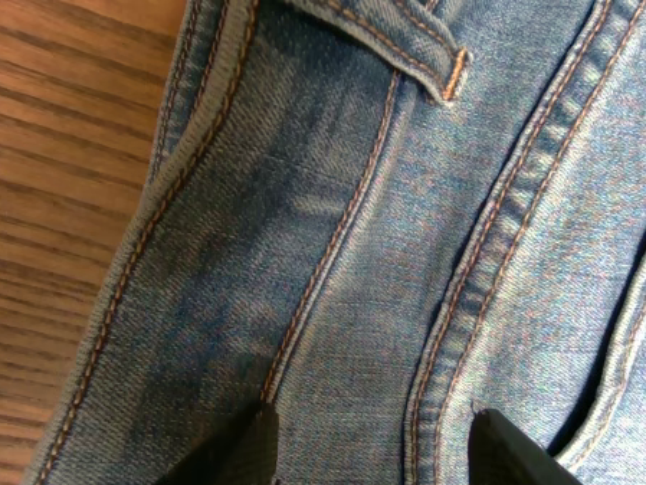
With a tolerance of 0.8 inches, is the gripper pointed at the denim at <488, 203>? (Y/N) N.
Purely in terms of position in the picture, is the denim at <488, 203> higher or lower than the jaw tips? Higher.
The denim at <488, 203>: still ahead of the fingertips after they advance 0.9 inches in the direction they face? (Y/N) Y.
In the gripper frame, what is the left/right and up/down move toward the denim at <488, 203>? Right 1.2 inches, up 1.3 inches.
